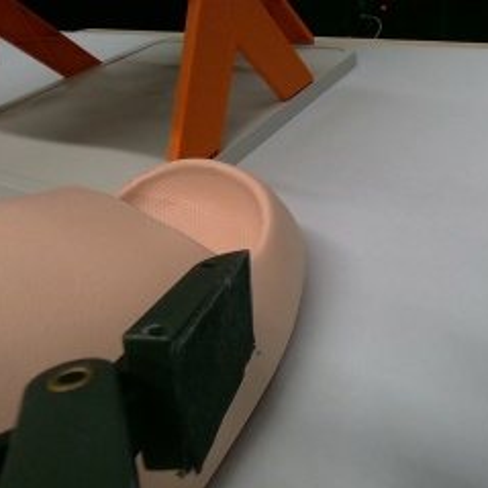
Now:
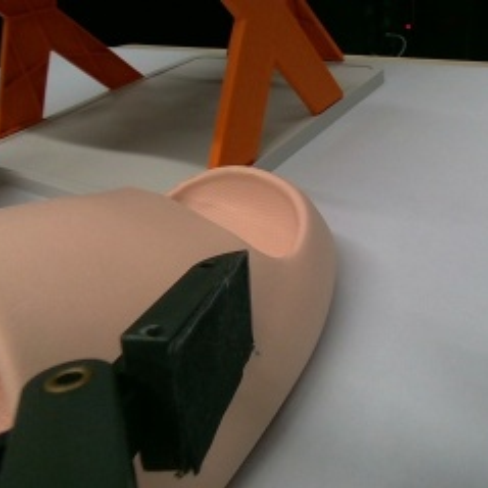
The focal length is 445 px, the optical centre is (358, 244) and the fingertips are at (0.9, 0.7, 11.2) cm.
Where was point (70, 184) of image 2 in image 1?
[19, 182]
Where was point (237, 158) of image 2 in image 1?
[199, 149]
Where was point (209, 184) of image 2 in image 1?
[165, 180]
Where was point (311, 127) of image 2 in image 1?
[279, 114]
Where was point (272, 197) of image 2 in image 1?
[234, 191]
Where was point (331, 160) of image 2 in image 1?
[301, 148]
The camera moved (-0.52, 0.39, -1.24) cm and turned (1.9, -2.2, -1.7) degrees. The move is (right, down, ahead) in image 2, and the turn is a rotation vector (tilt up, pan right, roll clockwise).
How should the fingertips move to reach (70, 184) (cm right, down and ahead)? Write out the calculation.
Match in image 1: (19, 182)
Lens distortion: small
Without the rotation = (19, 182) rotated by (-1.9, 2.2, 1.7) degrees = (48, 189)
Disparity in x = 48 - 70 = -22 px
Pixels from centre = 48 - 358 = -310 px
Depth = (focal length × move right - pixels from centre × move ahead) / disparity = (445 × (-0.52) - (-310) × (-1.24)) / (-22) = (-231.4 - 384.4) / (-22) = -615.8 / (-22) = 28.0 cm
Right of the camera ≈ -18.3 cm
Down from the camera ≈ -3.8 cm
From the fingertips = (right, down, depth) - fingertips = (-18.3, -3.8, 28.0) - (0.9, 0.7, 11.2) = (-19.2, -4.5, 16.8) cm
Between the fingers? no
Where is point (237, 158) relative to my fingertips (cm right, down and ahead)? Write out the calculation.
Match in image 1: (199, 149)
Lens distortion: small, but the shift is too small to rely on once the turn is undone
Depth by eye ≈ 25.8 cm
Right of the camera = (x - centre x) × depth / focal length = (237 - 358) × 25.8 / 445 = -7.0 cm
Down from the camera = (y - centre y) × depth / focal length = (158 - 244) × 25.8 / 445 = -5.0 cm
From the fingertips = (right, down, depth) - fingertips = (-7.0, -5.0, 25.8) - (0.9, 0.7, 11.2) = (-7.9, -5.7, 14.6) cm
Between the fingers? no
